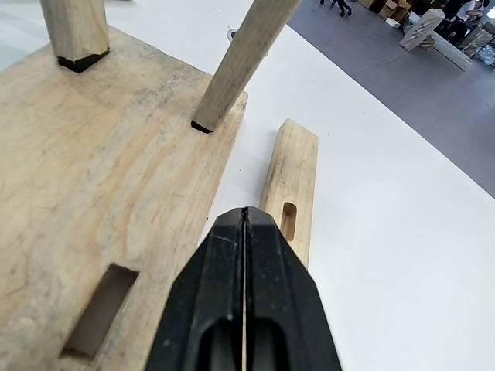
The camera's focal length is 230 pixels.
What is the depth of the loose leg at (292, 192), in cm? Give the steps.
Actual size ≈ 3.8 cm
Endpoints: (262, 190), (313, 194)
Size in the image = √((313 - 262)² + (194 - 190)²) = 51 px
Depth = focal length · actual size / size in the image = 230 · 3.8 / 51 = 17.1 cm
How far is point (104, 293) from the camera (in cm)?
9.7
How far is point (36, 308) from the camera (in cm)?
8.7
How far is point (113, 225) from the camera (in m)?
0.111
